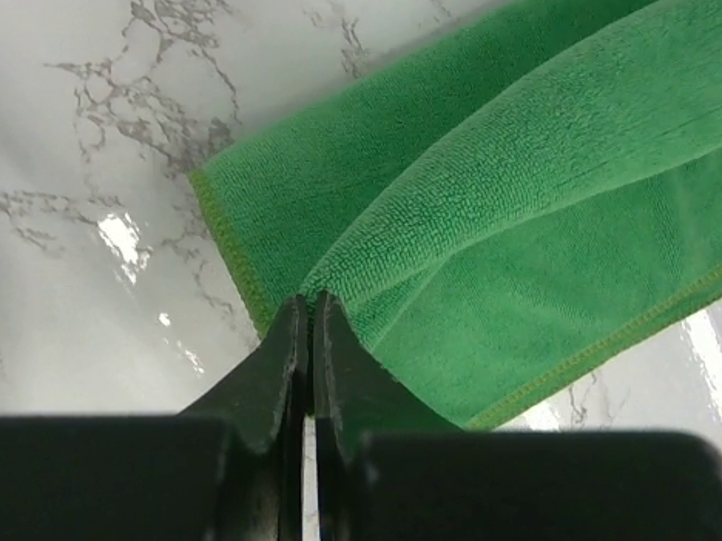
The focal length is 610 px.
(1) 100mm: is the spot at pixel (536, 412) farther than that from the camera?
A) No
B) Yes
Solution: B
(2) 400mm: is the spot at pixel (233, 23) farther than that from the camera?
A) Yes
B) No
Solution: B
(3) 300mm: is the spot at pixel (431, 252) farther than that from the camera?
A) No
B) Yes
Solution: A
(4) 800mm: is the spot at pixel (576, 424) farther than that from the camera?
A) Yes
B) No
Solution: B
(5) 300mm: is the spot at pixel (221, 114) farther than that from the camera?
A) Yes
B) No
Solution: B
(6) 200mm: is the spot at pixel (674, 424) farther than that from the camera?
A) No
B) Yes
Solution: B
